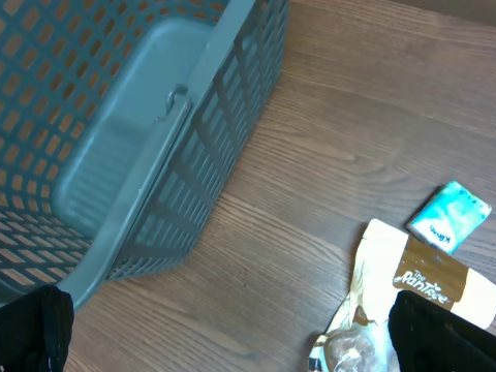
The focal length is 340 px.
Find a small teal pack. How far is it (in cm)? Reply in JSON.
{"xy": [455, 212], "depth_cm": 37.7}
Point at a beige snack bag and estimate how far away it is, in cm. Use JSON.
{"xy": [399, 265], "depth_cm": 35.8}
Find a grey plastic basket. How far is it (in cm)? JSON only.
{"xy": [80, 103], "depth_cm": 47.2}
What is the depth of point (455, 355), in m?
0.069
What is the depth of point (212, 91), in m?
0.220
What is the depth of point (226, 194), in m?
0.466
